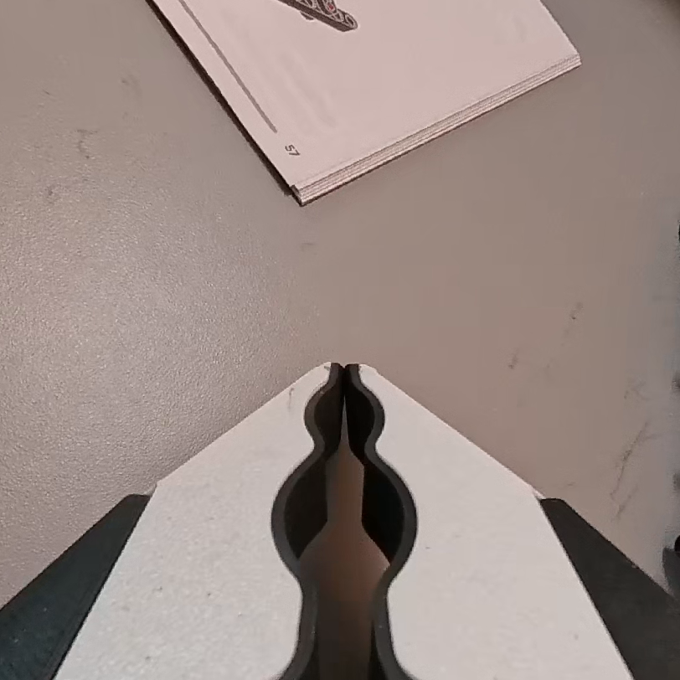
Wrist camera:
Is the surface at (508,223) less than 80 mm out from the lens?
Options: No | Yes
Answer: No
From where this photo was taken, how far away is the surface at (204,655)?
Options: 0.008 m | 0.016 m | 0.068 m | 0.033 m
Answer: 0.068 m
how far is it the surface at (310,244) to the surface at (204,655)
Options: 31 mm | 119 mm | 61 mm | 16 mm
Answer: 119 mm
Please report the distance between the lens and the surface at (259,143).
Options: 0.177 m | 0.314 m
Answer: 0.177 m
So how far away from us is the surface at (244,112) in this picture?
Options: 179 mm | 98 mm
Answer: 179 mm
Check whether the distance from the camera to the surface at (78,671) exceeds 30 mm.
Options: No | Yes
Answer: Yes
